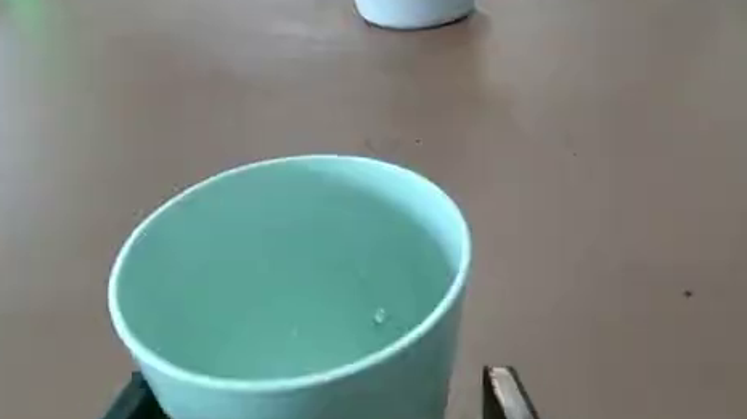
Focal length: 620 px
### Please give the horizontal and the vertical move that line up the jaws with the green cup at column 291, row 320.
Left by 0.4 inches; up by 0.4 inches

